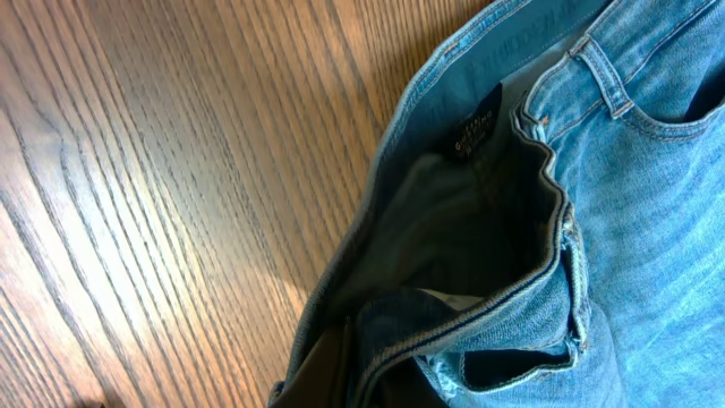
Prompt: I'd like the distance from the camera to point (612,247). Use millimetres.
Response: 243 mm.

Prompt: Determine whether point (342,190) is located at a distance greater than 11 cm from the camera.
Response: Yes.

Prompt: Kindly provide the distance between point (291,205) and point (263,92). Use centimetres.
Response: 6.2 cm.

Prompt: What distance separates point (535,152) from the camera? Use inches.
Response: 7.5 in.

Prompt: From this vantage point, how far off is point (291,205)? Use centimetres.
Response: 20.6 cm.

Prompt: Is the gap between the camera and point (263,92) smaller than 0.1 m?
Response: No.

